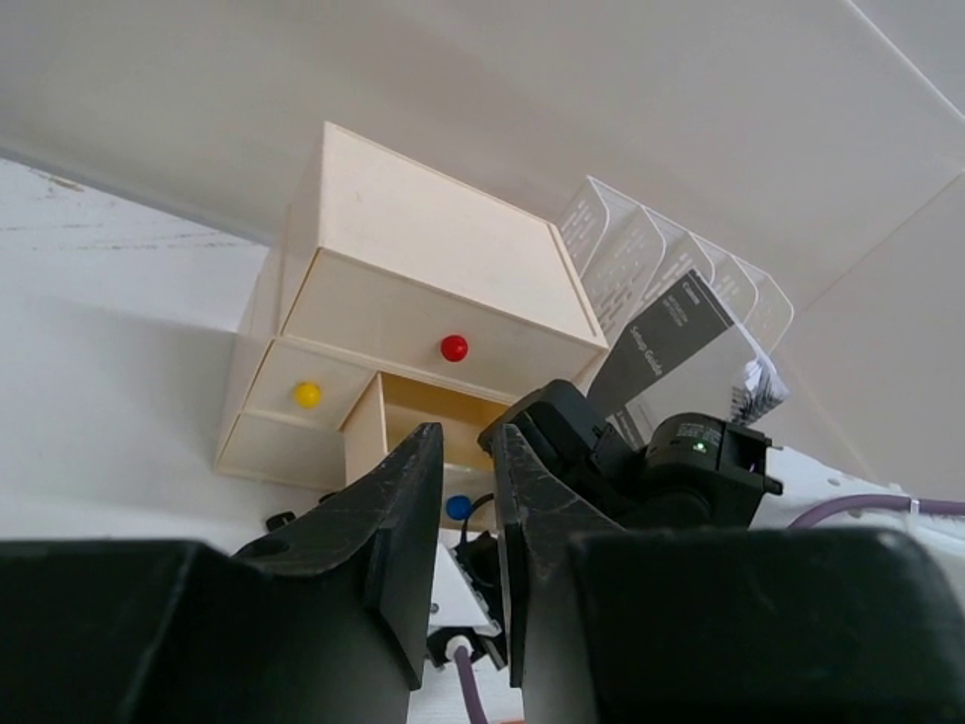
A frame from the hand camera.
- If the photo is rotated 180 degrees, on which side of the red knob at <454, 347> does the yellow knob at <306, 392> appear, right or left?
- Right.
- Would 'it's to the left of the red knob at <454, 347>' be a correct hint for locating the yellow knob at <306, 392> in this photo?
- Yes.
